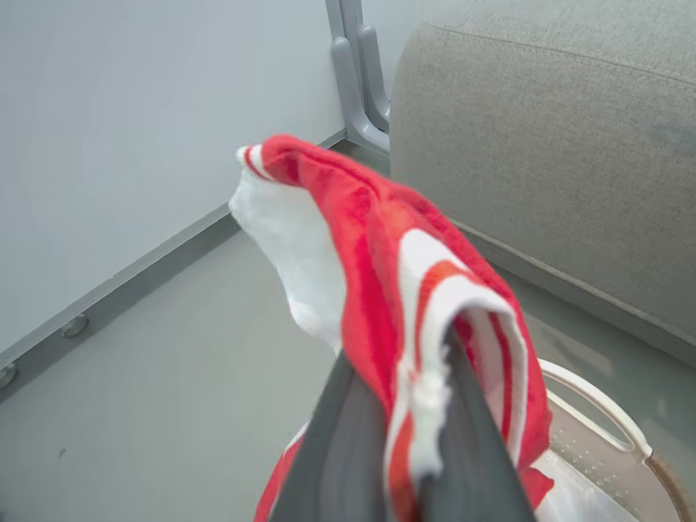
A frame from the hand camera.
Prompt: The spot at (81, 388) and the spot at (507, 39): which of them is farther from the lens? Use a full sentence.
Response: Checking the spot at (81, 388) against the spot at (507, 39), the farther from the camera turns out to be the spot at (81, 388).

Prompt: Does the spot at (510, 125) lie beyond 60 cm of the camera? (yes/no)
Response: No.

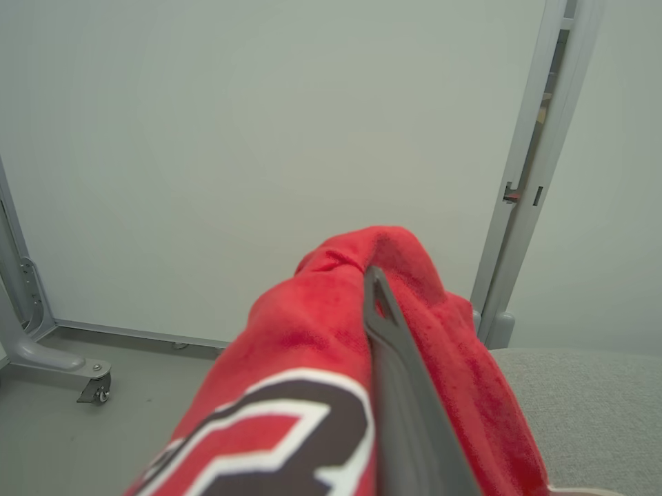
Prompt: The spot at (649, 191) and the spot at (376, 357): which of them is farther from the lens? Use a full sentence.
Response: Checking the spot at (649, 191) against the spot at (376, 357), the farther from the camera turns out to be the spot at (649, 191).

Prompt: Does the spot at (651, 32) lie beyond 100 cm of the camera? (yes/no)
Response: No.

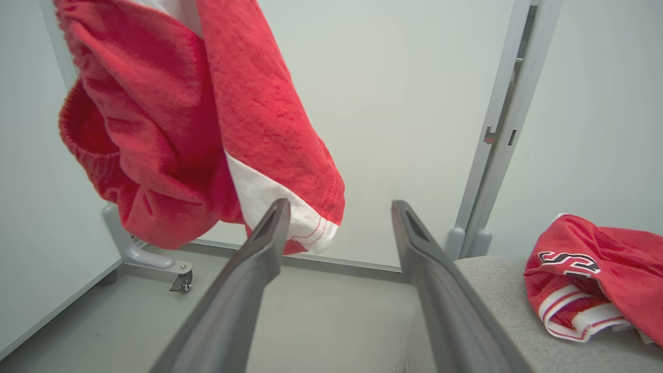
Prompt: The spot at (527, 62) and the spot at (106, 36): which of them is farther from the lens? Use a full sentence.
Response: Checking the spot at (527, 62) against the spot at (106, 36), the farther from the camera turns out to be the spot at (527, 62).

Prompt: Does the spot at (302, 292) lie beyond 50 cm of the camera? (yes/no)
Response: Yes.

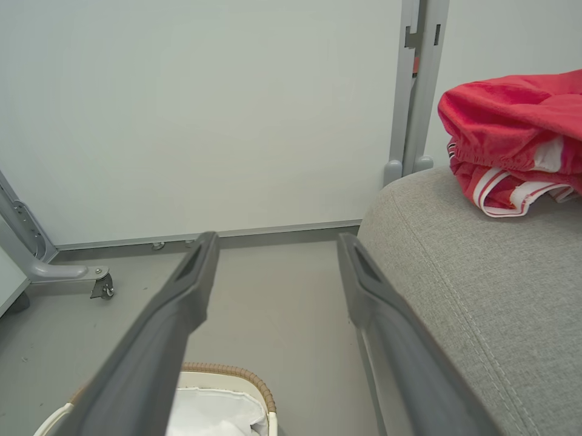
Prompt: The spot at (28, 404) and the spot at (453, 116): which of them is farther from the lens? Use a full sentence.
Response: Checking the spot at (28, 404) against the spot at (453, 116), the farther from the camera turns out to be the spot at (28, 404).

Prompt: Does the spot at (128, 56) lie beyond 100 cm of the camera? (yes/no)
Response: No.

